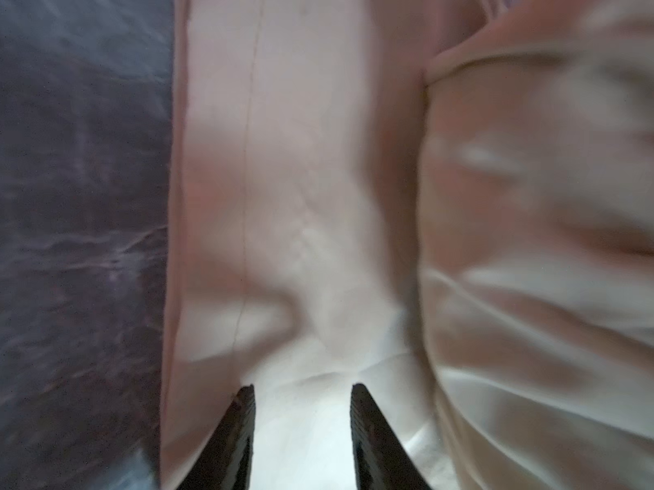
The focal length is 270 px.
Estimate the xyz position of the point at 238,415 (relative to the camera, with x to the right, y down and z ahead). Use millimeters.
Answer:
(-25, 45, 76)

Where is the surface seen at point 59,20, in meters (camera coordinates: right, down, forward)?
(-0.065, -0.051, 0.061)

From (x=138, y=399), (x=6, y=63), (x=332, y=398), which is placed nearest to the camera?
(x=6, y=63)

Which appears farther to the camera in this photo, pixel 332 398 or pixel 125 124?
pixel 332 398

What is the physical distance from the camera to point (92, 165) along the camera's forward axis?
68mm

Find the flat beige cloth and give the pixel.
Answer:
(295, 170)

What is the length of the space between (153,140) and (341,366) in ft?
0.374

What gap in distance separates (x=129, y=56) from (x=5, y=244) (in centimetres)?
5.5

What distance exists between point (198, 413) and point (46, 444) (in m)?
0.040

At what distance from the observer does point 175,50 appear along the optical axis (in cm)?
7.7

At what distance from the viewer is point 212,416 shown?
0.096 meters

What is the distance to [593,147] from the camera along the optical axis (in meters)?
0.074

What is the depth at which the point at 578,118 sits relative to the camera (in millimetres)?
74

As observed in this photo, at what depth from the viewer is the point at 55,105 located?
2.45 inches

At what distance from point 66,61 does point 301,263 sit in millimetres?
88

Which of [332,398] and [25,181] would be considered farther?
[332,398]

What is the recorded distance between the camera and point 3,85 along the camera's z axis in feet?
0.185

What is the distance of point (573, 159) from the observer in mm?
76
